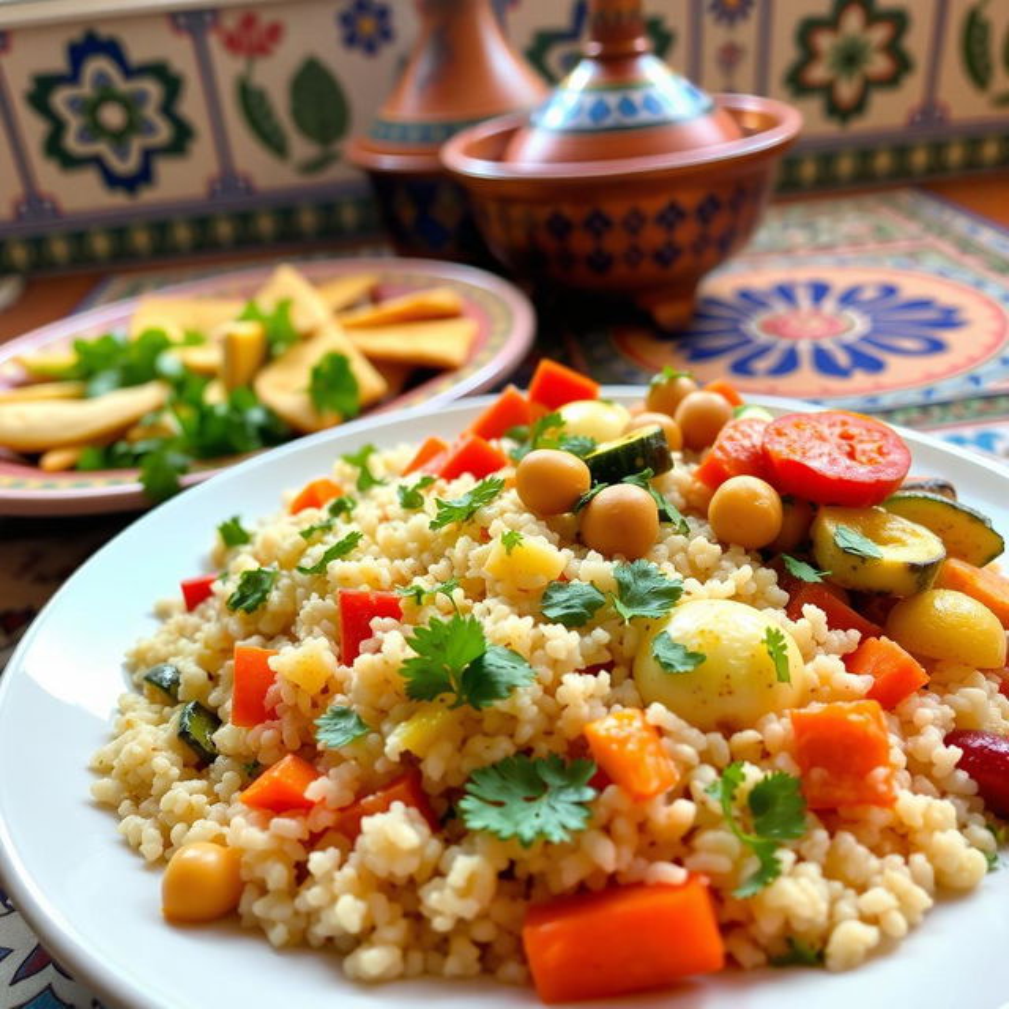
the cilantro sprig at column 530, row 798 camera distance (centimetres): 27
estimated depth of the point at column 289, row 748 (centimetres): 30
the orange carrot piece at column 621, row 940 depth (centimetres): 26
viewer distance to the point at column 896, row 673 (centimetres): 29
farthest of the chickpea at column 201, row 883 and the red tomato slice at column 836, row 457: red tomato slice
